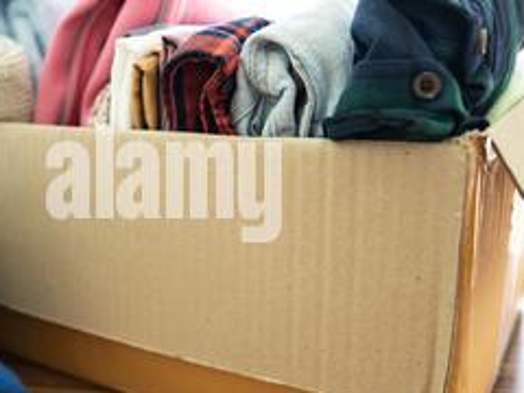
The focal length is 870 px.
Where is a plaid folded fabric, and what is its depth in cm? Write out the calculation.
Pixel: (206, 77)
Endpoints: (180, 129), (239, 18)
Apparent size = sqrt((239 - 180)**2 + (129 - 18)**2) = 126 px
Actual size ~ 7.8 cm
Distance from the camera = focal length * actual size / apparent size = 870 * 7.8 / 126 = 53.9 cm
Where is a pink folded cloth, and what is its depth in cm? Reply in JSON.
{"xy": [110, 20], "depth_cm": 65.4}
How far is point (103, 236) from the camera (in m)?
0.585
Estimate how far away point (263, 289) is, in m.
0.524
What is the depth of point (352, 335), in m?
0.495
